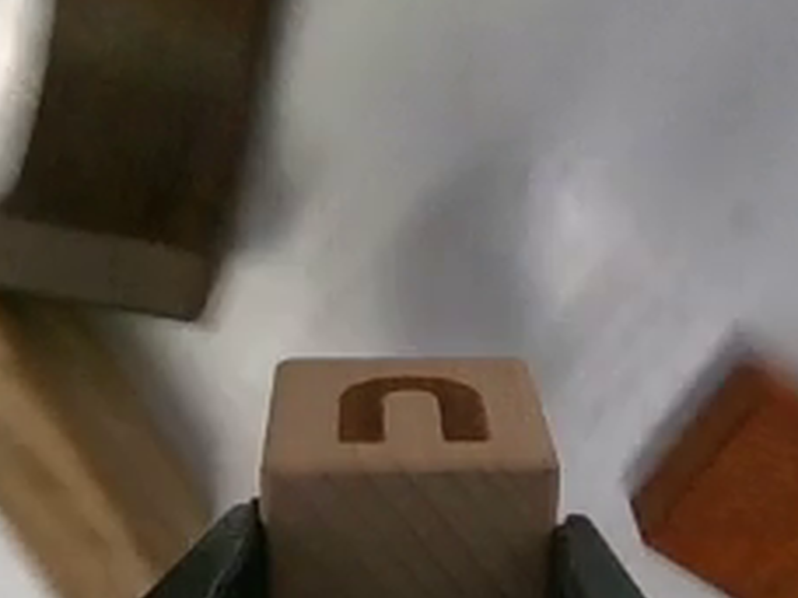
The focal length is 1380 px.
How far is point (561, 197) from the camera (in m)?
0.194
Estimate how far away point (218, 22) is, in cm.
16.9
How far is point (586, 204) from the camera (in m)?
0.195
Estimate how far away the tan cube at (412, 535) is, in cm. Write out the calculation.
Physical size ≈ 2.8 cm
Endpoints: (267, 535), (551, 535)
Size in pixels = 551 - 267 = 284 px
Distance from the camera = focal length × physical size / size in pixels = 1380 × 2.8 / 284 = 13.6 cm
